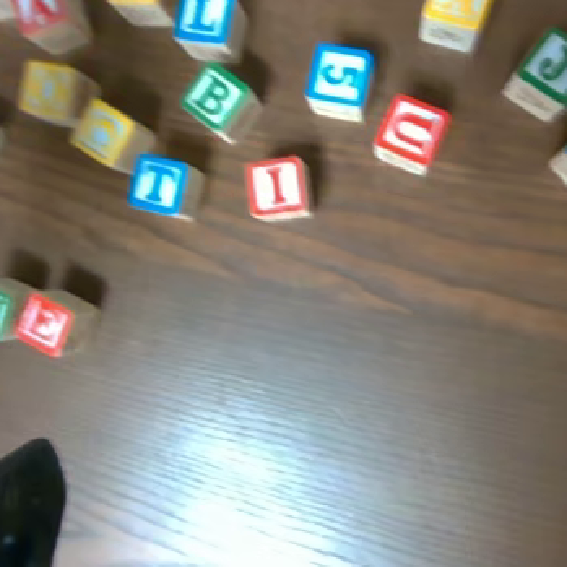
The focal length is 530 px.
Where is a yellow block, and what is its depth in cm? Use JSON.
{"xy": [104, 132], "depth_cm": 29.8}
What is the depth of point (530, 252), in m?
0.292
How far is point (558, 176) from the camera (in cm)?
28.9
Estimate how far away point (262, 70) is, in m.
0.314
